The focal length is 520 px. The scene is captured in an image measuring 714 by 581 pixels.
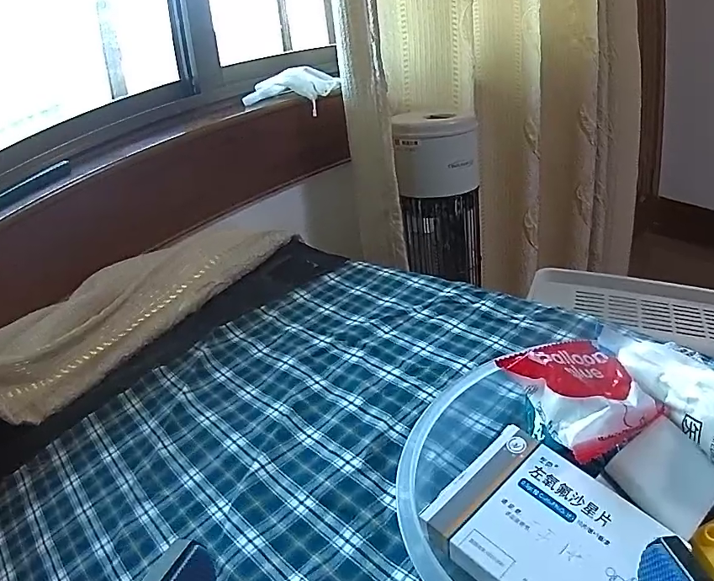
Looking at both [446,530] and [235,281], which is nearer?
[446,530]

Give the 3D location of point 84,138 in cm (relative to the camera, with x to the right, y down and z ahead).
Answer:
(-33.0, -19.6, 54.9)

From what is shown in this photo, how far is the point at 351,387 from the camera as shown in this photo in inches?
14.31

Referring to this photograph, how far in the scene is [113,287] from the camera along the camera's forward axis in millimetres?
476

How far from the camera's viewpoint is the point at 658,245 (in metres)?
2.22

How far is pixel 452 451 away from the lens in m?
0.27

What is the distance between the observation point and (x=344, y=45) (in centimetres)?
58.8

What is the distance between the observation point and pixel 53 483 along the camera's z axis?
32.7 centimetres

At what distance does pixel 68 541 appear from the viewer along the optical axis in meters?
0.28

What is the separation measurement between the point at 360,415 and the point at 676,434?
199mm

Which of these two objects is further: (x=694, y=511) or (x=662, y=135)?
(x=662, y=135)

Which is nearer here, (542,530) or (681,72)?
(542,530)

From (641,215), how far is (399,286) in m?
2.24

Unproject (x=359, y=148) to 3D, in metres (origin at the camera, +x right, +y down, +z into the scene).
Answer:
(0.000, -0.182, 0.649)

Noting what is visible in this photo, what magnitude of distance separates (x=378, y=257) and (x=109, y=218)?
1.166 feet

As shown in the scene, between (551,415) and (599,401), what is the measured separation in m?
0.02

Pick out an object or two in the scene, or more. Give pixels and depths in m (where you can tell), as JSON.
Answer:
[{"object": "red-and-white snack packet", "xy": [582, 389], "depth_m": 0.212}, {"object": "white medicine box", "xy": [552, 557], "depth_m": 0.172}, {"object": "plaid-covered table", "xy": [174, 473], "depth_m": 0.317}, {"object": "clear round plastic tray", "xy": [418, 541]}]

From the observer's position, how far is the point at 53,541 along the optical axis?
0.907ft
